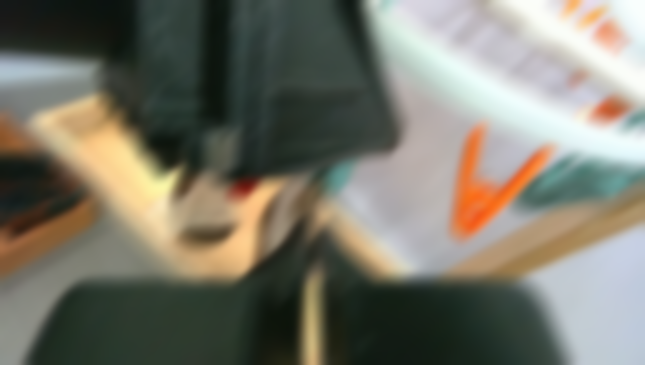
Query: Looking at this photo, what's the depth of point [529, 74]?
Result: 39.3 cm
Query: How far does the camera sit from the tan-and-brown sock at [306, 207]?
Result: 13.7 cm
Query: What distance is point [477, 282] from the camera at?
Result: 3.4 cm
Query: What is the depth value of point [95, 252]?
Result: 42.8 cm
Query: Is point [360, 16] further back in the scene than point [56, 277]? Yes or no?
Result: No
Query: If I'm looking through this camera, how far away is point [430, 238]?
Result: 56.7 cm
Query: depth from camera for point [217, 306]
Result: 3.3 cm
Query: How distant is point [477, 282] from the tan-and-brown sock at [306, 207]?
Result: 10.5 cm
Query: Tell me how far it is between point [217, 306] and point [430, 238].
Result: 57.6 cm
